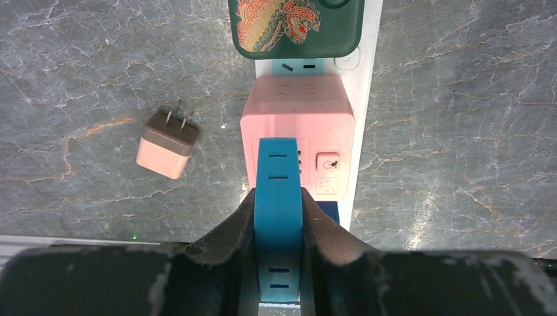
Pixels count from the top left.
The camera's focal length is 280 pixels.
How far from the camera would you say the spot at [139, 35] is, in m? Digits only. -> 0.208
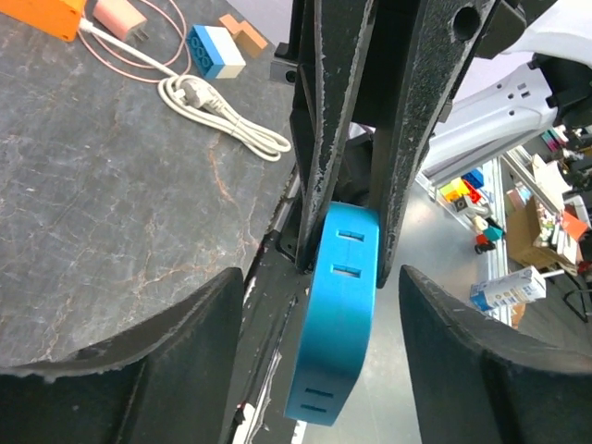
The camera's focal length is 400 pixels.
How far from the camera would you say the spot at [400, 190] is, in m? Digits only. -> 0.121
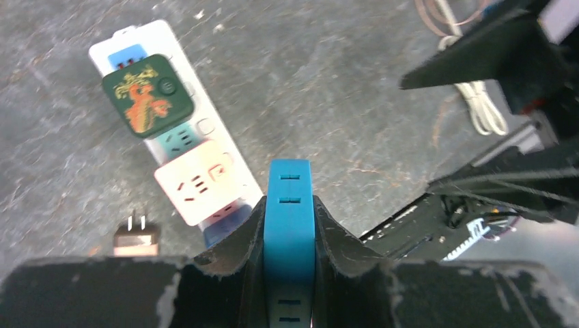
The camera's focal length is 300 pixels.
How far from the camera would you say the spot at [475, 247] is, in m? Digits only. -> 0.522
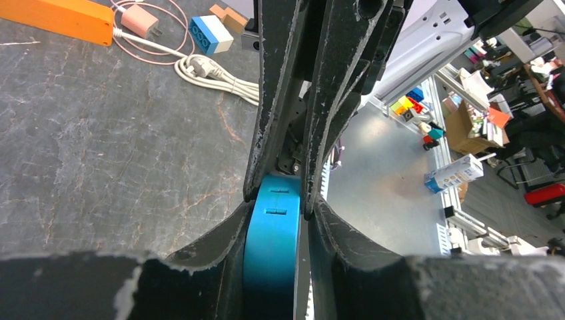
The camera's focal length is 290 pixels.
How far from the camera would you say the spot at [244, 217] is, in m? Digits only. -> 0.106
